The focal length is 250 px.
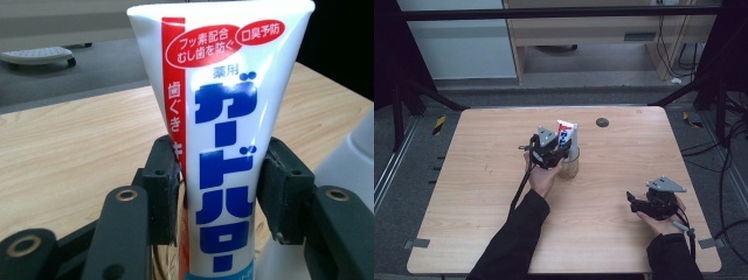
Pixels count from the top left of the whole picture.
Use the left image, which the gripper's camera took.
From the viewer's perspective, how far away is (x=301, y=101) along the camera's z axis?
0.38 metres

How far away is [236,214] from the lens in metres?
0.09

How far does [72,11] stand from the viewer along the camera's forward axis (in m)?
1.06

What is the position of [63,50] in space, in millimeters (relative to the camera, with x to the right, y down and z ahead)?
(-747, -542, 1536)

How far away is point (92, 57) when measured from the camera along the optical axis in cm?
171.4

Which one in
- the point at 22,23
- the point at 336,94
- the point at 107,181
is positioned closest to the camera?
the point at 107,181

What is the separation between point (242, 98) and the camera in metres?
0.08

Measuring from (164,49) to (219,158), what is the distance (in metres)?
0.04

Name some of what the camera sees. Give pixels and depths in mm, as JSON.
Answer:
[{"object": "tube", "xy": [220, 117], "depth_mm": 80}]

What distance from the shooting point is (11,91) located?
1.34 m

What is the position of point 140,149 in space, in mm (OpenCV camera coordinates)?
(-51, 11, 281)

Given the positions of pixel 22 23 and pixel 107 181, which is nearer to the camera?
pixel 107 181

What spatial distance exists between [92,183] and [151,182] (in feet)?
0.62

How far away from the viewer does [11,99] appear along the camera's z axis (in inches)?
50.77

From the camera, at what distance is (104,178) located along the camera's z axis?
247 millimetres

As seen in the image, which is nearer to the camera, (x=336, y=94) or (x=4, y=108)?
(x=336, y=94)

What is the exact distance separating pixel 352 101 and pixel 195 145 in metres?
0.41

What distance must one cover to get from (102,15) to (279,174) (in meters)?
1.26
